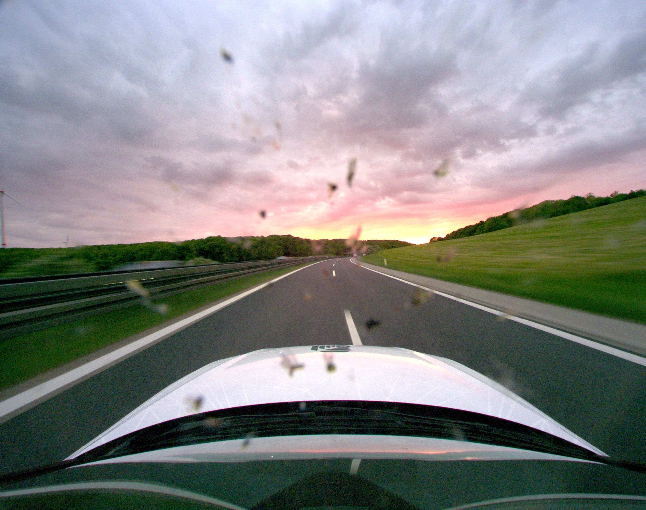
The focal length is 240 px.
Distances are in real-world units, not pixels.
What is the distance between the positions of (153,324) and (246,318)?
6.40 feet

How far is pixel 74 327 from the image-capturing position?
452 centimetres

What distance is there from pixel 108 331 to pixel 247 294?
4.83m

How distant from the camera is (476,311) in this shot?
641cm

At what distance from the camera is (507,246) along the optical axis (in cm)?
4244

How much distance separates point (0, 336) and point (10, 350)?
81cm

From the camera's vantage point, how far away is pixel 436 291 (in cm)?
997

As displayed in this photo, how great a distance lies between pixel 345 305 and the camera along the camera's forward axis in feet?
24.0

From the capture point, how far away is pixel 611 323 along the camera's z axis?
508cm

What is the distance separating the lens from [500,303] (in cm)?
727

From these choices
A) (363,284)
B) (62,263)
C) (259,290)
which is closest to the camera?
(259,290)

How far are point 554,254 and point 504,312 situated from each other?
2485 cm

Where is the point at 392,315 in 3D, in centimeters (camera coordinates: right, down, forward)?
(161, 153, 604)

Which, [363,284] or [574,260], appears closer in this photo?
[363,284]

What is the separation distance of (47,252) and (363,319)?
28411mm

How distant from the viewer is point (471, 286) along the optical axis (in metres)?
10.8

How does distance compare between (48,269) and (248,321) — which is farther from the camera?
(48,269)

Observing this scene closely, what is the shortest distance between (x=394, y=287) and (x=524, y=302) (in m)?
4.98

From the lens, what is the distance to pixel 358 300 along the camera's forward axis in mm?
8165

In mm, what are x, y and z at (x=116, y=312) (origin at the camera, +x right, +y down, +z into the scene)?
(-4601, 1264, 5270)

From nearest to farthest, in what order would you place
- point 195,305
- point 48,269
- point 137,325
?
point 137,325 < point 195,305 < point 48,269

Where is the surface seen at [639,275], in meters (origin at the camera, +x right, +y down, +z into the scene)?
(12.24, 0.86, 9.47)

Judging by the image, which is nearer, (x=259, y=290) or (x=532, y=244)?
(x=259, y=290)
